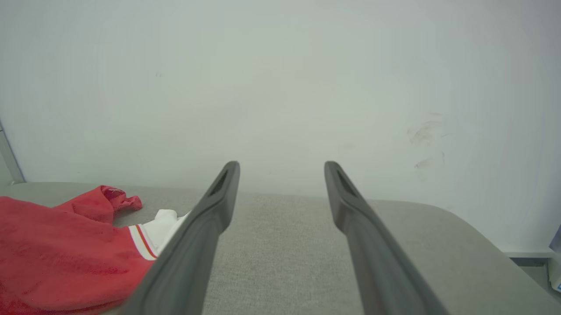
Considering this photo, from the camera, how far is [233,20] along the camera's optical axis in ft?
1.707

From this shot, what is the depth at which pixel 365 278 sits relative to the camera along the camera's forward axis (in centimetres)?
6.3

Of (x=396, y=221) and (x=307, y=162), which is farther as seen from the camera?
(x=307, y=162)

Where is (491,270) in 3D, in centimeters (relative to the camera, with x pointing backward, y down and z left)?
(-28.7, 16.3, -30.1)

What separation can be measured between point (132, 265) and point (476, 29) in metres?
0.808

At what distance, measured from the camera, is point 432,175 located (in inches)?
24.11

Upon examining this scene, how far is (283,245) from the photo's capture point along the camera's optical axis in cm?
31.4

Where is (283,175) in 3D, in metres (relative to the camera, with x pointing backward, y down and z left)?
(-0.649, 0.059, -0.009)

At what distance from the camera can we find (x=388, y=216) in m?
0.402

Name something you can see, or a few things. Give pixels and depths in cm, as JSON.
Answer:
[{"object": "garment", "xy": [53, 244], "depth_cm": 21.9}]

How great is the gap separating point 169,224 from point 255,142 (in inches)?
13.32

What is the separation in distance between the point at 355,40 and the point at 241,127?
366mm

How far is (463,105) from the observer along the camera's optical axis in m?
0.542

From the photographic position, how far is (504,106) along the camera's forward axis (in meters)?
0.534

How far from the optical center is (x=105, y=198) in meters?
0.344

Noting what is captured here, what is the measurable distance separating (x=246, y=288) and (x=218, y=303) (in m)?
0.034

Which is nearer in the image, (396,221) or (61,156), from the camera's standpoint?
(396,221)

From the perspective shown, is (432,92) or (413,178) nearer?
(432,92)
